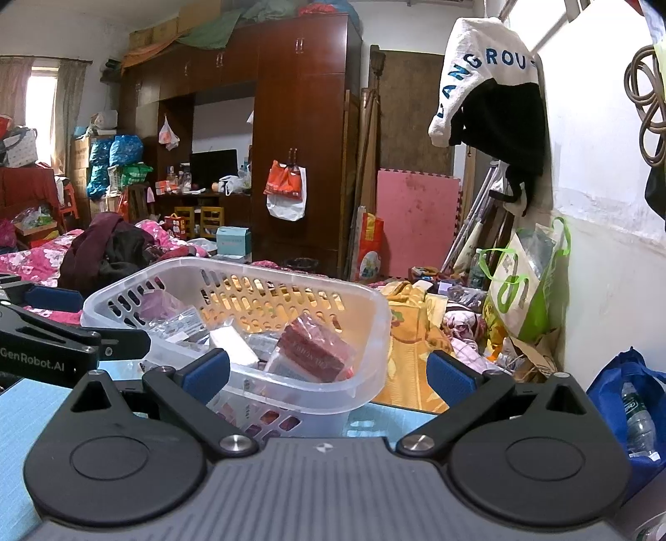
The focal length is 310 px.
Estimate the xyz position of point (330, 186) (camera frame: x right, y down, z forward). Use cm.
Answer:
(0.6, -70.6, 230.4)

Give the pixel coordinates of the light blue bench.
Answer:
(25, 411)

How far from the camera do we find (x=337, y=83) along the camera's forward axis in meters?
2.019

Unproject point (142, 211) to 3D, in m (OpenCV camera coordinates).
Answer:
(-1.875, -0.680, 2.671)

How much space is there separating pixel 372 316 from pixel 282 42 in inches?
102.87

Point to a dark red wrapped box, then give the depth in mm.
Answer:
(314, 354), 235 mm

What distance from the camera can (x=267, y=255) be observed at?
2607 mm

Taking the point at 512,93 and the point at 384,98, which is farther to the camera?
the point at 384,98

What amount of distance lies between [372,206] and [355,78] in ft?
3.762

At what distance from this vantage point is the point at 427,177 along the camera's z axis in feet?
8.129

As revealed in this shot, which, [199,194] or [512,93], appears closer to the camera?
[512,93]

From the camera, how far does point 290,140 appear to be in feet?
7.433

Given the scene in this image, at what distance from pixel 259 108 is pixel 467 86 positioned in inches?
74.63

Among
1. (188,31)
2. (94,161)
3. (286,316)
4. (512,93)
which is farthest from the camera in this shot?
(94,161)

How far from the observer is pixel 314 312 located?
1.181ft

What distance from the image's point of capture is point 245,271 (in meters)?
0.368

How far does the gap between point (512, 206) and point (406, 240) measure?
1.537m

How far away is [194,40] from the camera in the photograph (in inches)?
83.00

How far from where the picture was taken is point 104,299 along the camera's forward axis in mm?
260
